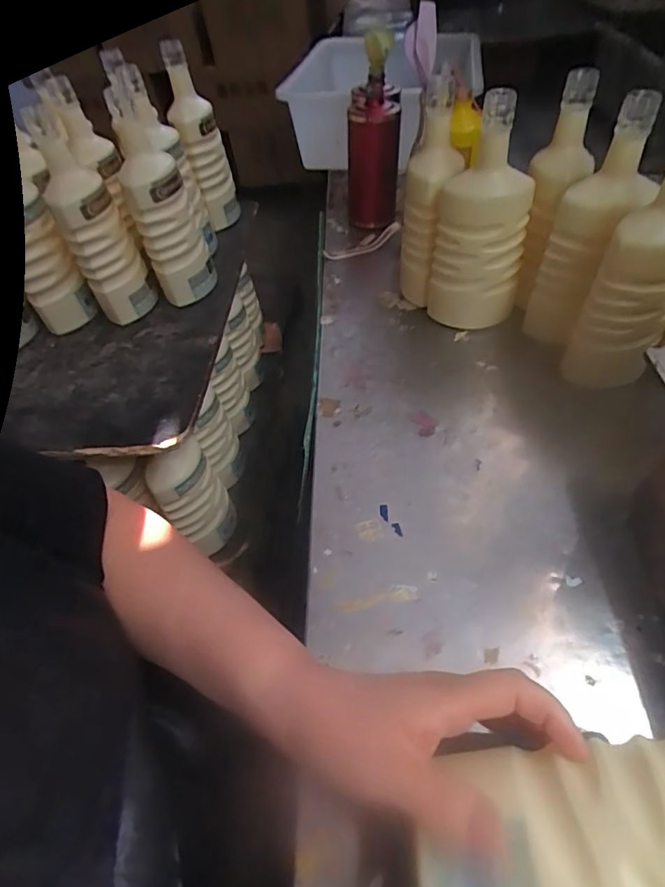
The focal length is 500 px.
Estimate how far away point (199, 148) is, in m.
0.693
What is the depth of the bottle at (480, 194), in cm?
60.4
